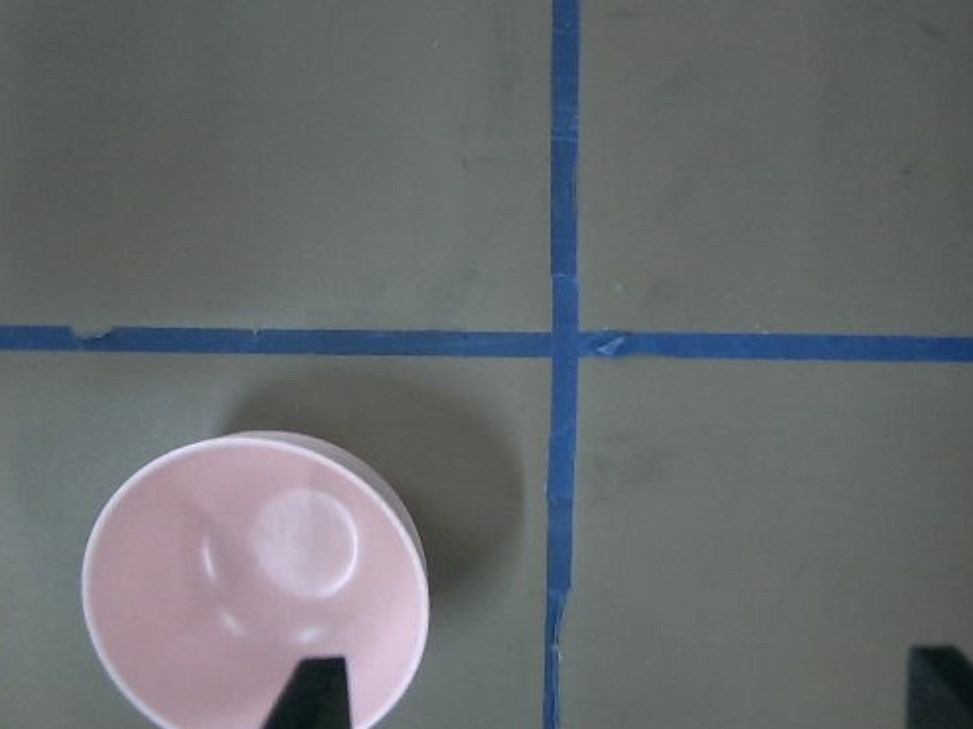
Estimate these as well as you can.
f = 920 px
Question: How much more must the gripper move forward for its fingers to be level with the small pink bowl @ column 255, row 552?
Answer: Approx. 20.0 centimeters.

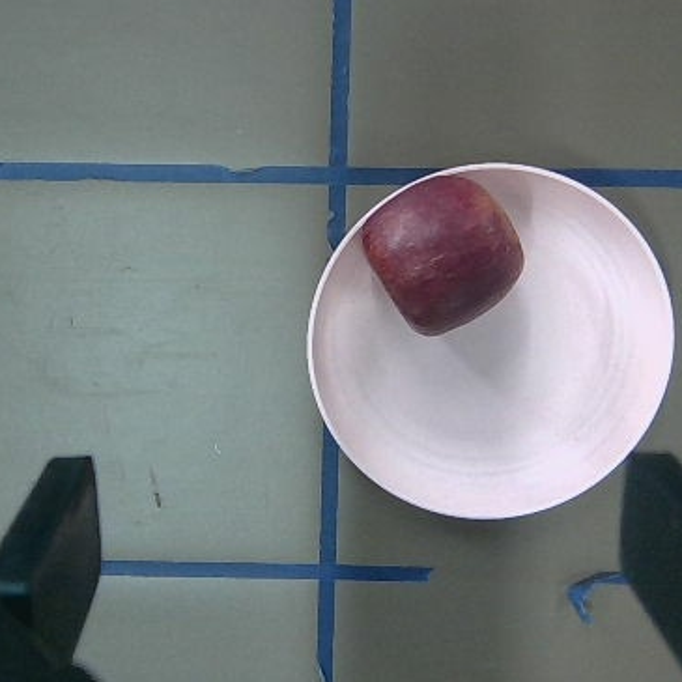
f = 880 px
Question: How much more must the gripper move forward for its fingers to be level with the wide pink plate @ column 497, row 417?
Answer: Approx. 32.6 centimeters.

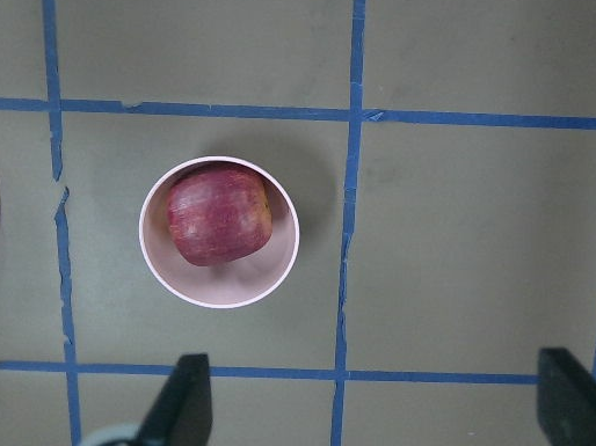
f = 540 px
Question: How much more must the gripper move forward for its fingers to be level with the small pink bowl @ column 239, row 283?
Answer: Approx. 26.8 centimeters.

